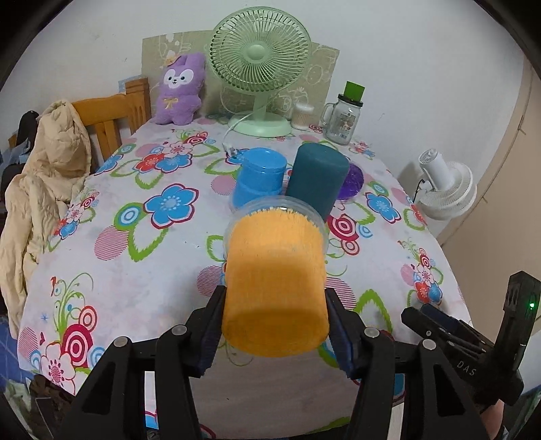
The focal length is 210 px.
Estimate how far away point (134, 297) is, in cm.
18.4
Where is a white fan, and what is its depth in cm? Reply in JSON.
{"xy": [442, 202], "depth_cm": 58.7}
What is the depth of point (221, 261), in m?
0.23
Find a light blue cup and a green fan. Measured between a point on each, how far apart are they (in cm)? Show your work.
Light blue cup: pixel (260, 177), depth ≈ 24.2 cm
Green fan: pixel (273, 63), depth ≈ 31.1 cm
Difference across the image ≈ 27.8 cm
Depth difference = 31.1 − 24.2 = 6.9 cm
Distance = √(difference across the image² + depth difference²) = √(27.8² + 6.9²) = 28.6 cm
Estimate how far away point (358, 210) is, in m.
0.34
